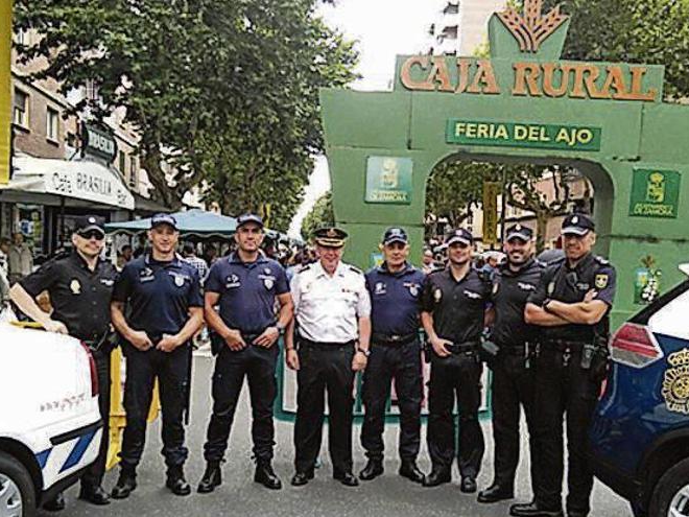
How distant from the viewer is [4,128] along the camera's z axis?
8.00 m

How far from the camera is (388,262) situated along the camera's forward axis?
232 inches

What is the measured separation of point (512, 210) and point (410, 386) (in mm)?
51555

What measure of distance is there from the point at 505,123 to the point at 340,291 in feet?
19.6

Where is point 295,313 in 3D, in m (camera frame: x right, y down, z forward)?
(-0.36, 0.41, 5.74)

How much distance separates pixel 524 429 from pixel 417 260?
347 centimetres

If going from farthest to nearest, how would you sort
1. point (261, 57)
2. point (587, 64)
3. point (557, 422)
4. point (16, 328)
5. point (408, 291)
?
point (261, 57) → point (587, 64) → point (408, 291) → point (557, 422) → point (16, 328)

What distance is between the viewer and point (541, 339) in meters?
4.97

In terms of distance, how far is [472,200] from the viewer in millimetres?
39635

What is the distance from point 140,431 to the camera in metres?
5.27

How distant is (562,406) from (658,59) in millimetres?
20225

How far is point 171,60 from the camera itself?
52.6 ft

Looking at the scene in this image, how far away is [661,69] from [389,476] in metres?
7.92

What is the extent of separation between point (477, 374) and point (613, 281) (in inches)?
51.2

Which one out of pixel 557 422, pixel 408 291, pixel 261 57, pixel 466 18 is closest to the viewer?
pixel 557 422

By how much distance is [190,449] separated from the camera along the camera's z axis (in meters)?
6.53

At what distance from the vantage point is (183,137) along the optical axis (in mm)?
18460

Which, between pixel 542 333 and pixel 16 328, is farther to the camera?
pixel 542 333

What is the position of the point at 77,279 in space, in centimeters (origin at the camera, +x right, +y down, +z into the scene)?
(-173, 14, 503)

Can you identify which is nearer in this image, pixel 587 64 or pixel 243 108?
pixel 587 64

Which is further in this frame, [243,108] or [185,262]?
[243,108]

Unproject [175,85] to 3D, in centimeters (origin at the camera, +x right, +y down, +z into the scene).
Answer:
(-354, -364, 1631)

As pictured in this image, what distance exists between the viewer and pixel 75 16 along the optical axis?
51.2 ft
